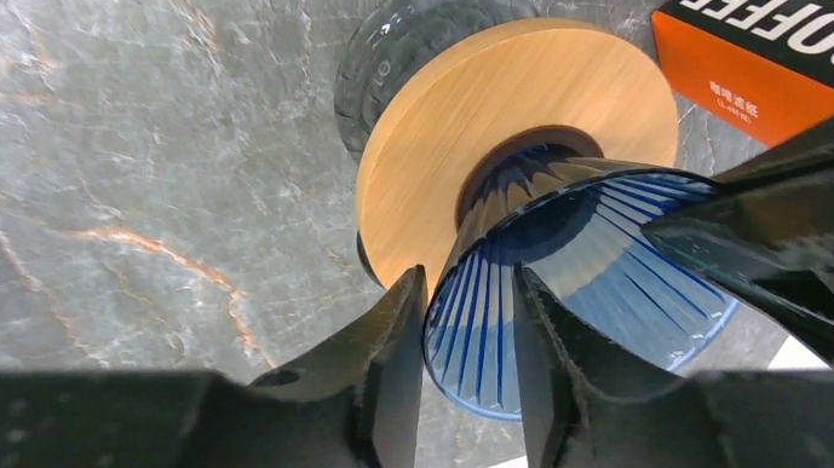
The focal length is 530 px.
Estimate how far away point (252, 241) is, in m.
0.275
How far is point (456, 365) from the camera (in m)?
0.154
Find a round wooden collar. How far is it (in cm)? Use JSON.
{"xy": [540, 71], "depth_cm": 15.5}
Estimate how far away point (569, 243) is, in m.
0.195
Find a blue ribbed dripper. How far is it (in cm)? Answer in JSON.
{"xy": [569, 235], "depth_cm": 19.5}
